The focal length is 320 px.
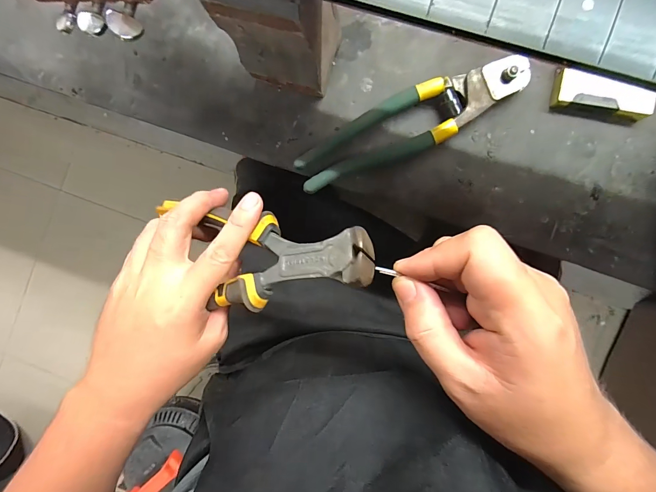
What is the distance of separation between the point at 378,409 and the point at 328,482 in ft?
0.181

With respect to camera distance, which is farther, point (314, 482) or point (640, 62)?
point (314, 482)

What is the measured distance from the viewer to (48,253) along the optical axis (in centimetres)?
112.3

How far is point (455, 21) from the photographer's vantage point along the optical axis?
15.2cm

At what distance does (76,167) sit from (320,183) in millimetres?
1233

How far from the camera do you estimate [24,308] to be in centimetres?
113.9

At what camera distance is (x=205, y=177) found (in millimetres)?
1097

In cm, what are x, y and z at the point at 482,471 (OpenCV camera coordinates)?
(8.4, 12.2, 17.4)

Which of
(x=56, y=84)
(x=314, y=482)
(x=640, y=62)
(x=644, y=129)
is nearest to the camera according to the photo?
(x=640, y=62)

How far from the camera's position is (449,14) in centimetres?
15.2

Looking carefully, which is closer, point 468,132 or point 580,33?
point 580,33

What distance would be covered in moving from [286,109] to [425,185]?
13.7cm

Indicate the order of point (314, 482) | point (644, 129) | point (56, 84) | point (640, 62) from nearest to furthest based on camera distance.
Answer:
point (640, 62)
point (314, 482)
point (644, 129)
point (56, 84)

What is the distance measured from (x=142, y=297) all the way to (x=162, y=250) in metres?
0.035

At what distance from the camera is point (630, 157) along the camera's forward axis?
0.252 m

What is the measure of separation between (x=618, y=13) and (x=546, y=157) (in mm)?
129

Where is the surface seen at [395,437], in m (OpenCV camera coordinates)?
(0.045, 0.129, 0.215)

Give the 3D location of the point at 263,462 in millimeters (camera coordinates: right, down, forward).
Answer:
(-45, 153, 228)

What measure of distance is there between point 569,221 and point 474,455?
194mm

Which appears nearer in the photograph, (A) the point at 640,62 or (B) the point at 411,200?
(A) the point at 640,62

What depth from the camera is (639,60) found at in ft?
0.469

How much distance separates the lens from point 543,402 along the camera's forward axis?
0.149 metres

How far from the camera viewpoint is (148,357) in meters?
0.226
